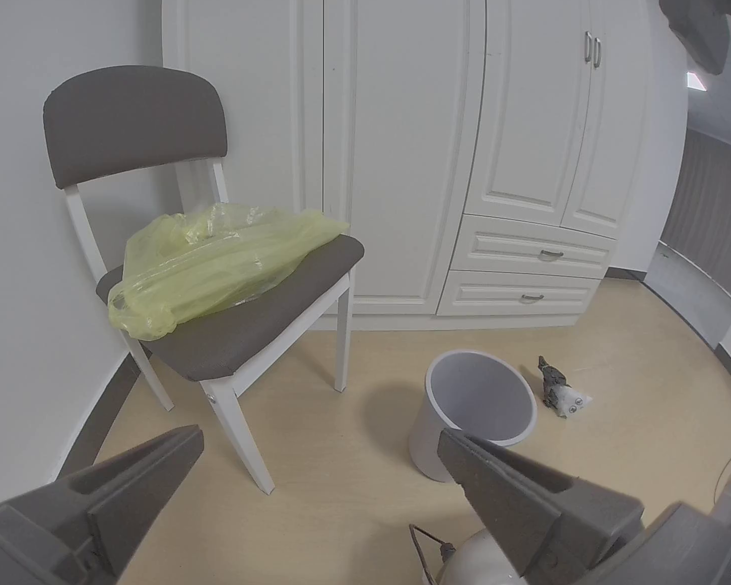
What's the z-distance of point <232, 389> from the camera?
26.0 cm
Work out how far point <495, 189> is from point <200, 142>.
77.2 cm
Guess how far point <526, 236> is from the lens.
79.8 cm
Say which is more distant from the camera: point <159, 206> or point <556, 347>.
Point <556, 347>
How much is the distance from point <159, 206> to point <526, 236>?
124.0 cm
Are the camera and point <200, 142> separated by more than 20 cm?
Yes
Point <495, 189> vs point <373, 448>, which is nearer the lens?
Point <373, 448>
